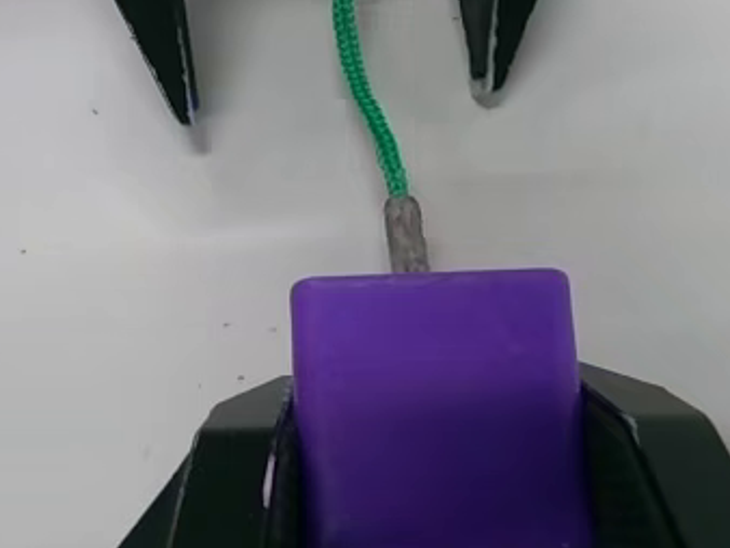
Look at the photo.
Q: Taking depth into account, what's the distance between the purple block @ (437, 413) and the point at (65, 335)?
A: about 55mm
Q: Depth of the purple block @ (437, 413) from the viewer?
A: about 80mm
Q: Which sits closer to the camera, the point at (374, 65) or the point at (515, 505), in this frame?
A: the point at (515, 505)
